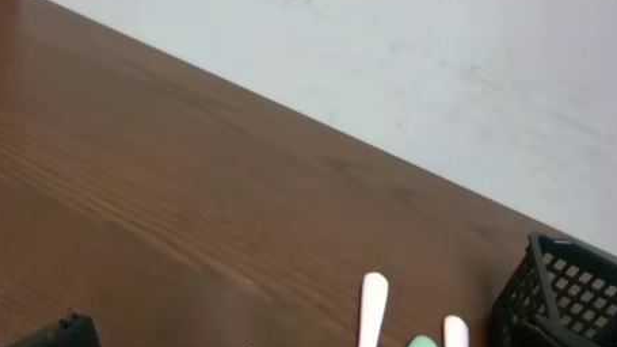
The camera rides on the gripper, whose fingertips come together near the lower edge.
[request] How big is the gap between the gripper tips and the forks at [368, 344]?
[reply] About 25.9 centimetres.
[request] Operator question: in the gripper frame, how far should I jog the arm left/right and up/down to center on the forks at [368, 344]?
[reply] 5.1 centimetres right, 18.4 centimetres down.
